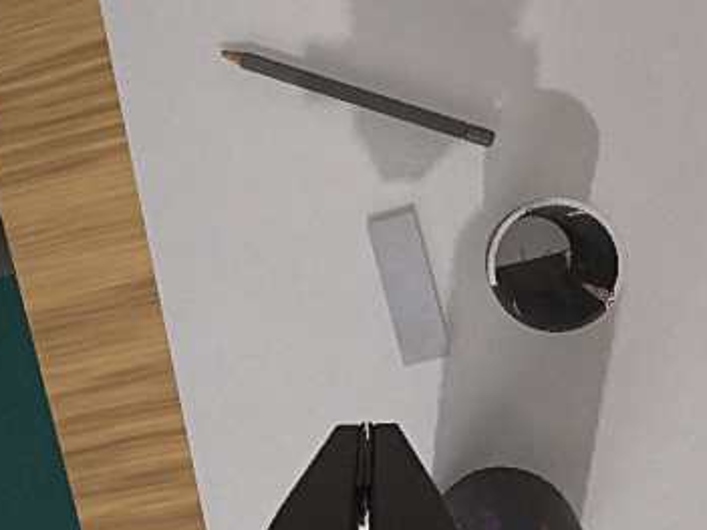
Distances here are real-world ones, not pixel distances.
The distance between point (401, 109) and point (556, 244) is 0.086 m.
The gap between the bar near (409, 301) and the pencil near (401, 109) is 0.036 m.
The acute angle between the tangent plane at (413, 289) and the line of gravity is 90°.
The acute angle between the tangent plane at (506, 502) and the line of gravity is 0°.
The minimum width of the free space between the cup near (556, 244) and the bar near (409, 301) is 0.025 m.
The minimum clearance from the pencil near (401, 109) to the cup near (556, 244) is 0.030 m.
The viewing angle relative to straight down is 10°.
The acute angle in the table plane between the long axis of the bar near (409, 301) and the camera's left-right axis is 75°.
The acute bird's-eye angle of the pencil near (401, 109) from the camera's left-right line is 18°.
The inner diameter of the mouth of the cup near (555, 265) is 0.042 m.
